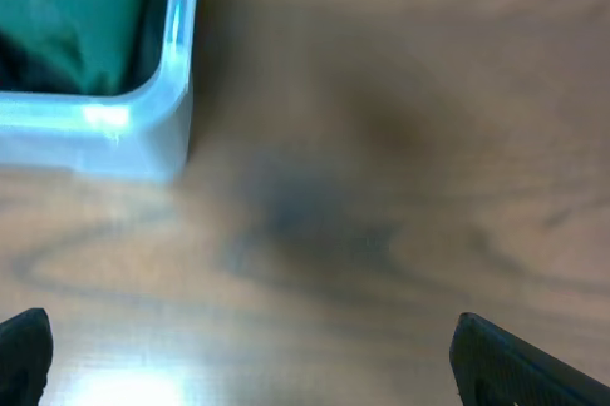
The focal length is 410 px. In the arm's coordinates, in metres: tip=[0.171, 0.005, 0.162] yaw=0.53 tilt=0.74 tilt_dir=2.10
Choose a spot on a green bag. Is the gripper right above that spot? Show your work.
Green bag: pixel (65, 13)
Going straight down, the gripper lands at: (248, 333)
Error right in the picture ≈ -0.078 m
Error up in the picture ≈ 0.127 m
Picture right, in the arm's axes = (cos(yaw), sin(yaw)) = (cos(0.53), sin(0.53)) = (0.863, 0.506)
Picture up, in the arm's axes = (-sin(yaw), cos(yaw)) = (-0.506, 0.863)
Move = error right × picture right + error up × picture up = -0.078 × (0.863, 0.506) + 0.127 × (-0.506, 0.863) = (-0.132, 0.070) m
New position = tip + move = (0.171, 0.005) + (-0.132, 0.070) = (0.039, 0.075) m
Distance to move = √((-0.132)² + 0.070²) = 0.149 m
Lined up (within 0.02 m)? 0.149 ≥ 0.02, so no
